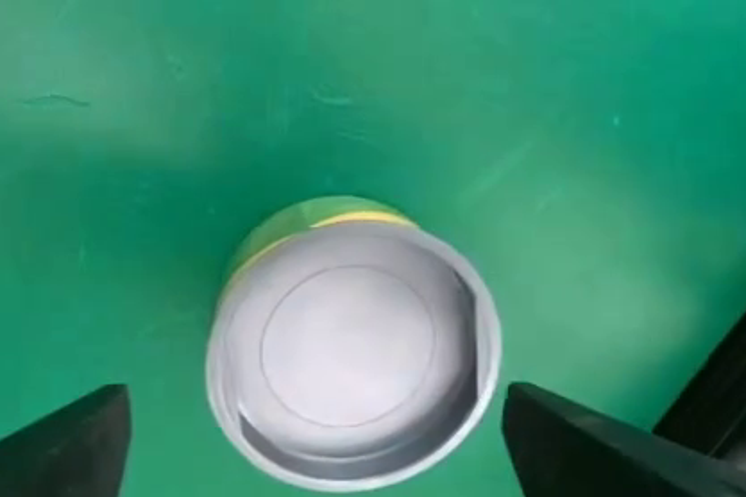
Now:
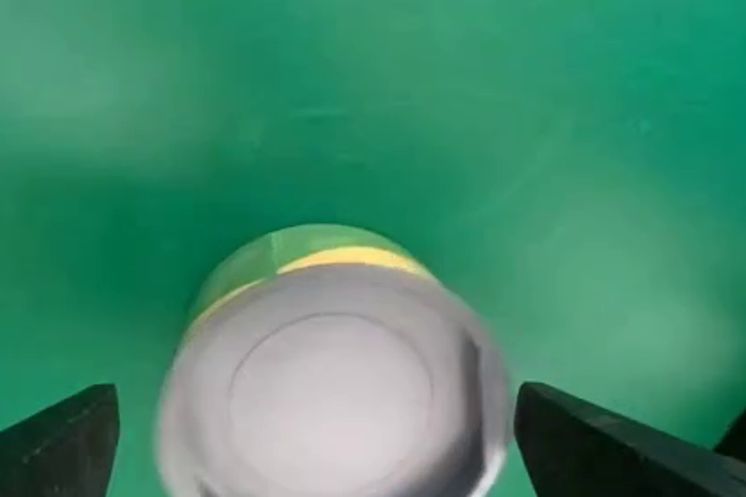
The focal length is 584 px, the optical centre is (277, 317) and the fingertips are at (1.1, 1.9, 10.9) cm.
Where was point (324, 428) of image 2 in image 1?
[343, 367]
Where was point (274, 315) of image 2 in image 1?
[301, 268]
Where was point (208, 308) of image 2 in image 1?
[246, 262]
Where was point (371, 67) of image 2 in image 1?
[379, 63]
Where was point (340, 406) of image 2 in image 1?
[356, 347]
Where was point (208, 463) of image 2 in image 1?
[246, 398]
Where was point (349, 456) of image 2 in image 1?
[363, 392]
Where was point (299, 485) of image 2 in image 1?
[320, 417]
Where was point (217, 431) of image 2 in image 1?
[254, 371]
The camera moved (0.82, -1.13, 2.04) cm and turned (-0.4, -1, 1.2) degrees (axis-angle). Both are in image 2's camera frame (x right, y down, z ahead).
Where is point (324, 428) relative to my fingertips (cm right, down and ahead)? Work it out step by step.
In image 1: (343, 367)
Lens distortion: small
Corrected for the turn = (343, 367) rotated by (0.4, 1, -1.2) degrees = (354, 361)
Parallax in y = 361 - 428 = -67 px
Pixels from centre = 361 - 317 = 44 px
Depth = (focal length · move down - pixels from centre · move ahead) / parallax = (584 · (-1.13) - 44 · 2.04) / (-67) = (-659.92 - 89.76) / (-67) = -749.68 / (-67) = 11.2 cm
Right of the camera = (x - centre x) · depth / focal length = (324 - 277) · 11.2 / 584 = 0.9 cm
Down from the camera = (y - centre y) · depth / focal length = (428 - 317) · 11.2 / 584 = 2.1 cm
From the fingertips = (right, down, depth) - fingertips = (0.9, 2.1, 11.2) - (1.1, 1.9, 10.9) = (-0.2, 0.2, 0.3) cm
Between the fingers? yes
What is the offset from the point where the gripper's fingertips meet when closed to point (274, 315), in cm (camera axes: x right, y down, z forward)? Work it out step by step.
In image 1: (301, 268)
Lens distortion: small
Corrected for the turn = (301, 268) rotated by (0.4, 1, -1.2) degrees = (310, 263)
Parallax in y = 263 - 315 = -52 px
Pixels from centre = 263 - 317 = -54 px
Depth = (focal length · move down - pixels from centre · move ahead) / parallax = (584 · (-1.13) - (-54) · 2.04) / (-52) = (-659.92 - (-110.16)) / (-52) = -549.76 / (-52) = 10.6 cm
Right of the camera = (x - centre x) · depth / focal length = (274 - 277) · 10.6 / 584 = -0.1 cm
Down from the camera = (y - centre y) · depth / focal length = (315 - 317) · 10.6 / 584 = 0.0 cm
From the fingertips = (right, down, depth) - fingertips = (-0.1, 0.0, 10.6) - (1.1, 1.9, 10.9) = (-1.2, -1.9, -0.3) cm
Between the fingers? no
